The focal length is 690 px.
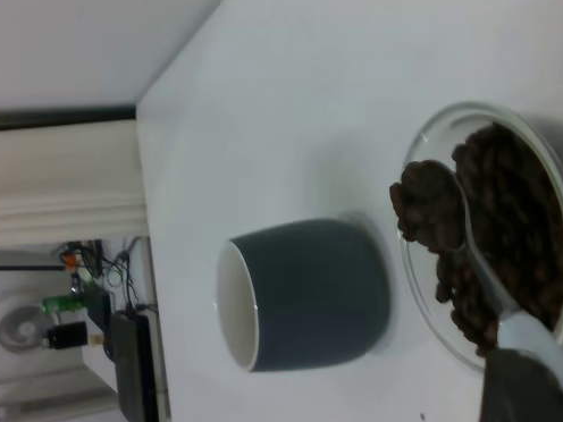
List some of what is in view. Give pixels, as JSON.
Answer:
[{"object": "glass cup", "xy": [497, 241]}, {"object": "loaded spoon", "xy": [467, 242]}]

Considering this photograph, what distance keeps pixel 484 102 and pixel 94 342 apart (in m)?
2.06

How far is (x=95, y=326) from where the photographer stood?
2.30 metres

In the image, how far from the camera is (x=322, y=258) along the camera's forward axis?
0.40m

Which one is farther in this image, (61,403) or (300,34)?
(61,403)

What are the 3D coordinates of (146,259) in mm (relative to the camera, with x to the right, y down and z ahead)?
(-286, 103, 1471)

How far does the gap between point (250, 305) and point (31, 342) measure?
274.2 cm

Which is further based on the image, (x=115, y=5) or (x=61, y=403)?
(x=61, y=403)

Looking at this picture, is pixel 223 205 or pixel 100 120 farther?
pixel 100 120

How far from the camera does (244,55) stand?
59.8 cm

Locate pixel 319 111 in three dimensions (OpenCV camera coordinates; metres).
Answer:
(0.026, -0.069, 0.480)

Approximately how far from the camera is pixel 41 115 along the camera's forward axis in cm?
102.6

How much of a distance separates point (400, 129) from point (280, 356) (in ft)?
0.48

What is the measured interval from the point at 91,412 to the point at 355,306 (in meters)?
2.85

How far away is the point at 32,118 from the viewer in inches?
40.81

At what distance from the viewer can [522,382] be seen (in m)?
0.11

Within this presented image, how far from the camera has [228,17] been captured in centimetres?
62.4

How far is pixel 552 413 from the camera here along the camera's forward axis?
10.0 centimetres
